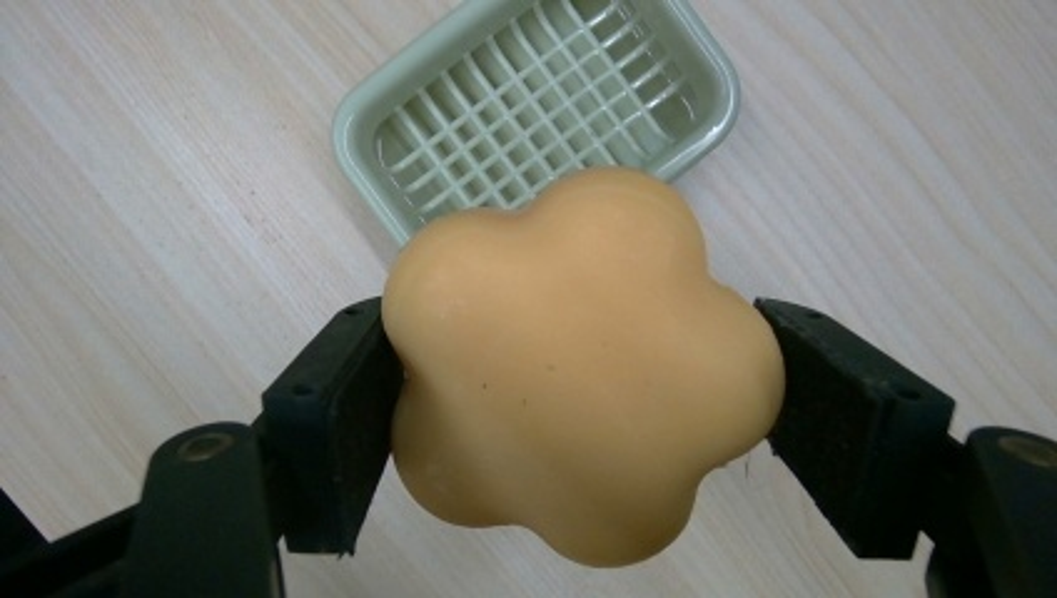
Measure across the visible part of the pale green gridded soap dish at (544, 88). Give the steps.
True size ≈ 12.9 cm
Opposite edges: (334, 146), (722, 52)
Apparent size = √((722 − 334)² + (146 − 52)²) = 399 px
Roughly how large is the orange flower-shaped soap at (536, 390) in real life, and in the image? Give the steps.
True size ≈ 5.5 cm
Opposite edges: (394, 437), (761, 316)
Apparent size = √((761 − 394)² + (437 − 316)²) = 386 px
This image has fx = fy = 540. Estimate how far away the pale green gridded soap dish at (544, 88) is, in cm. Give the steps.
Depth = focal length × true size / apparent size = 540 × 12.9 / 399 = 17.5 cm
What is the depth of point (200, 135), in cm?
20.7
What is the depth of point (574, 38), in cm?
19.0
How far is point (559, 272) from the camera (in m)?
0.07
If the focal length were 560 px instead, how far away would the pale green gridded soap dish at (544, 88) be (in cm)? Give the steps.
Depth = focal length × true size / apparent size = 560 × 12.9 / 399 = 18.1 cm
